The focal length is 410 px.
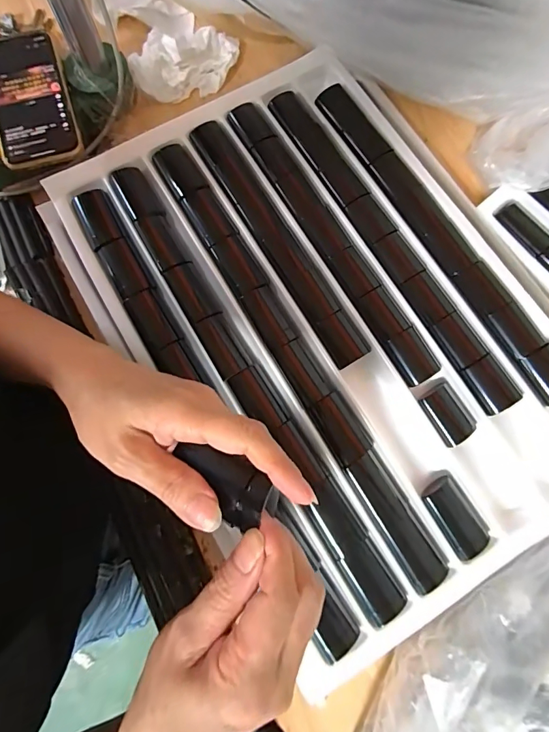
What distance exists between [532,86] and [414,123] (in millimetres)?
163

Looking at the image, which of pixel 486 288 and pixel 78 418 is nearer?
pixel 78 418

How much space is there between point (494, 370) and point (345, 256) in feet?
0.55

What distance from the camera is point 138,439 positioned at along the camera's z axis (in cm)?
21.7

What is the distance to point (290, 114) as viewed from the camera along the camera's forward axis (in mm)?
394

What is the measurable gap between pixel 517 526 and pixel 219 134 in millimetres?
451

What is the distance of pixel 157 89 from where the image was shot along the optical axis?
430 mm

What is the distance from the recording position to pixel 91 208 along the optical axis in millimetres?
380

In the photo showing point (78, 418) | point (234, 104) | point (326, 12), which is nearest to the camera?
point (78, 418)

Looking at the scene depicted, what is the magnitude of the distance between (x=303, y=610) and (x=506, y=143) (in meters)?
0.48

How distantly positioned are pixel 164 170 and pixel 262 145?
0.10 m

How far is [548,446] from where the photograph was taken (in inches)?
15.11

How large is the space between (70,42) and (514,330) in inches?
20.09

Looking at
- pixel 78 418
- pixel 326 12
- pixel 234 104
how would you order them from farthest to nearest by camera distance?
pixel 234 104 > pixel 326 12 > pixel 78 418

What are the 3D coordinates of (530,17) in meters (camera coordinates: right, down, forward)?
(0.197, -0.271, 0.287)

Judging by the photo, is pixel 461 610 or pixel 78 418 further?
pixel 461 610

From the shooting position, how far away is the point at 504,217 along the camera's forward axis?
0.42 metres

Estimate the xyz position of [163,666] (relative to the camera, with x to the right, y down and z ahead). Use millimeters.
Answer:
(-52, 135, 212)

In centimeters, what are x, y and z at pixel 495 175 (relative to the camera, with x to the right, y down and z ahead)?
(22.9, -20.3, 41.0)

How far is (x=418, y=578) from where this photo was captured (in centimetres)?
36.7

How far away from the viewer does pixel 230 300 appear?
0.37 meters

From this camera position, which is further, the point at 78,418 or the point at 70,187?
the point at 70,187

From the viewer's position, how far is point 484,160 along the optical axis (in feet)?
1.36
